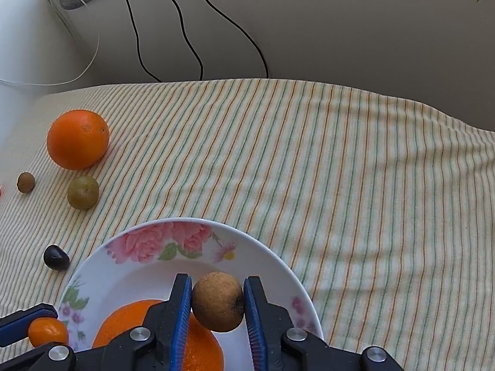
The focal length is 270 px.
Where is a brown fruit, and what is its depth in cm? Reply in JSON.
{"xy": [217, 306], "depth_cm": 11.5}
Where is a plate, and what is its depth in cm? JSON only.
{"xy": [293, 289], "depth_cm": 13.7}
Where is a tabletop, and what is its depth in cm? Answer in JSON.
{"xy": [343, 166], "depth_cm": 19.2}
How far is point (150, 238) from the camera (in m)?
0.179
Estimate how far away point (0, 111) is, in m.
0.369
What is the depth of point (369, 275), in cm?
15.5
